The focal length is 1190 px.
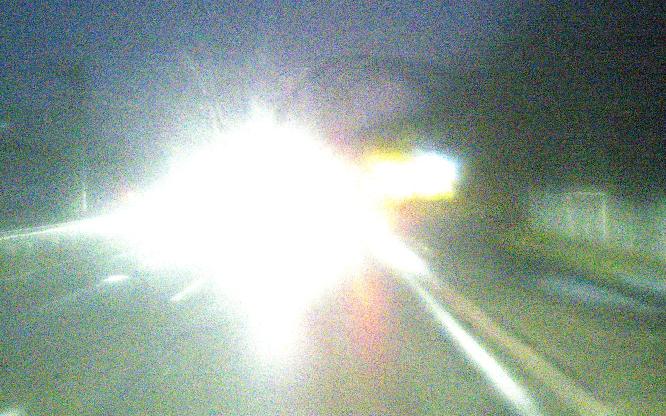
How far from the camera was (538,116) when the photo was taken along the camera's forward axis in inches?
1355

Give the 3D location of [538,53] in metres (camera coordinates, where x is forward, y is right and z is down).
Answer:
(33.49, 5.87, -4.20)

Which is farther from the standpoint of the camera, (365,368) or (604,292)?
(604,292)

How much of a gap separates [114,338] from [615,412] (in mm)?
6571

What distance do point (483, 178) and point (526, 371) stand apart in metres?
53.5

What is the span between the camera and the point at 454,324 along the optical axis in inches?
531

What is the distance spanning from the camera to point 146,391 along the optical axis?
9.21m

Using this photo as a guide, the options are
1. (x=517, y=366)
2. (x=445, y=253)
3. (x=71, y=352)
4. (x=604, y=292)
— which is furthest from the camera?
(x=445, y=253)

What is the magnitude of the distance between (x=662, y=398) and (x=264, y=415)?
8.63 feet

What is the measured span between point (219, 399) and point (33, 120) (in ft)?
113

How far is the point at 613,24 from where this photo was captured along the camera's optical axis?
31.2 m

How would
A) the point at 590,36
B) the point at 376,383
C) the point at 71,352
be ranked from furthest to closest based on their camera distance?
the point at 590,36 → the point at 71,352 → the point at 376,383

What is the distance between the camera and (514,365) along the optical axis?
1001cm

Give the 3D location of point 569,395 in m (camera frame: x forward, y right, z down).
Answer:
(8.46, 1.70, 1.36)

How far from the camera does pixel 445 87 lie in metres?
62.8

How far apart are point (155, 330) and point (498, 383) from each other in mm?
4749

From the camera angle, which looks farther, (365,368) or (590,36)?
(590,36)

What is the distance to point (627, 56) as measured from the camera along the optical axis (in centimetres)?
3365

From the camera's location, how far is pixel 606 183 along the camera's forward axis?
3356 centimetres

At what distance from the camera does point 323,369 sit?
10.0m

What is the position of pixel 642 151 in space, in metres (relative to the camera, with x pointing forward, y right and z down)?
(34.25, 8.98, -1.50)

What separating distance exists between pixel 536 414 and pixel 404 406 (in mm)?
972

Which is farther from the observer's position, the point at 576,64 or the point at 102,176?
the point at 102,176
